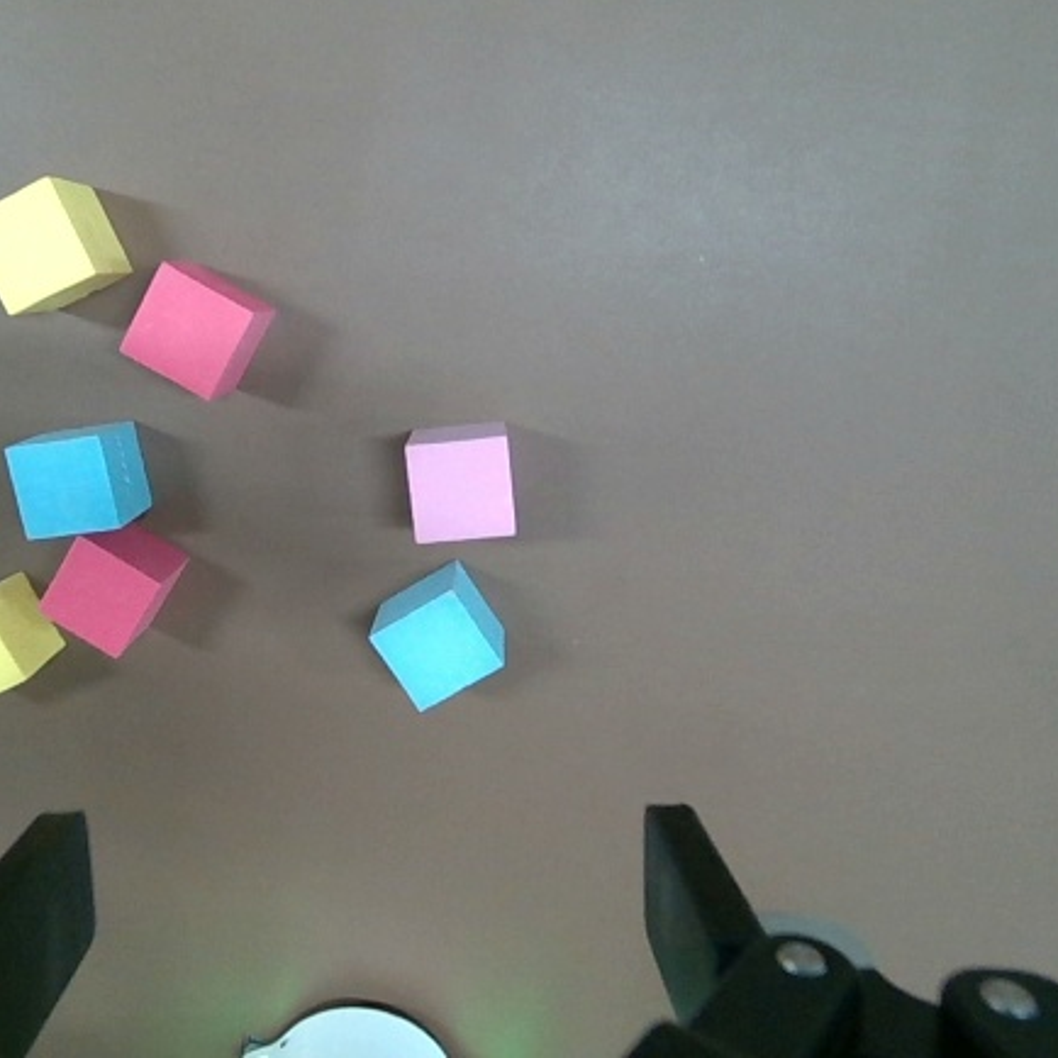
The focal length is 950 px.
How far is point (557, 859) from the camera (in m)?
0.666
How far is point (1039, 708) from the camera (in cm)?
61.6
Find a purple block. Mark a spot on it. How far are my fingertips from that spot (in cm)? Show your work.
Where the fingertips would meet: at (370, 820), depth: about 16.4 cm
Purple block: at (457, 466), depth: about 54.7 cm
Forward = object depth - fingertip depth = 54.7 - 16.4 = 38.3 cm
Right of the fingertips: about 2.5 cm
Down from the fingertips: about -6.5 cm
Total distance = sqrt(forward^2 + right^2 + down^2) = sqrt(38.3^2 + 2.5^2 + (-6.5)^2) = 38.9 cm
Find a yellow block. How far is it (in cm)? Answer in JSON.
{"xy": [45, 242], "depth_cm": 53.7}
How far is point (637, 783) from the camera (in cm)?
64.9
